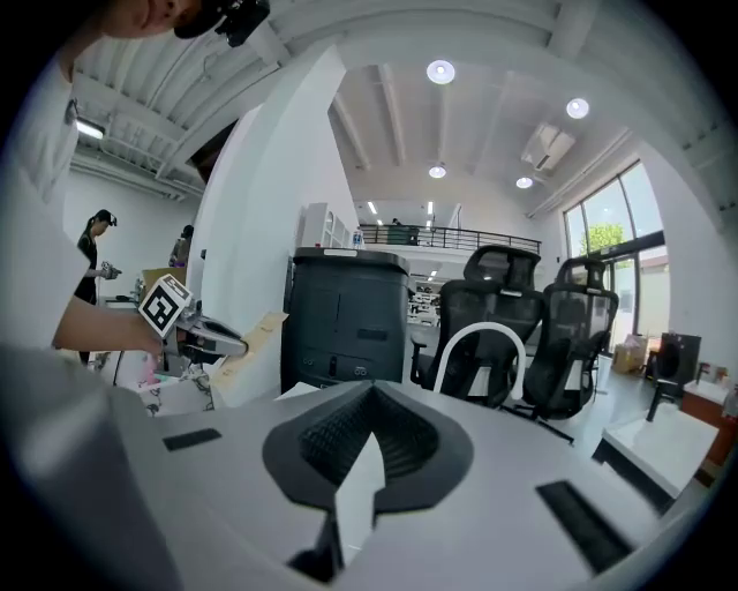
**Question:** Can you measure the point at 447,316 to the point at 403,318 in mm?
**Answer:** 191 millimeters

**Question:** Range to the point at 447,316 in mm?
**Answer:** 693 millimeters

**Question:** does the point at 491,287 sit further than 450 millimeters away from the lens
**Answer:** yes

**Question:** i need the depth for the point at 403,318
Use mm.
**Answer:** 723 millimeters

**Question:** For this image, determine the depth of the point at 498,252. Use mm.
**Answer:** 571 millimeters

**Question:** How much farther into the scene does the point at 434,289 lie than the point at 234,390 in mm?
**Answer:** 6703 millimeters

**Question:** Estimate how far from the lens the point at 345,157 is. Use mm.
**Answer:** 5937 millimeters

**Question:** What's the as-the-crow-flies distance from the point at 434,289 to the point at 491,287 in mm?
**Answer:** 6917 millimeters

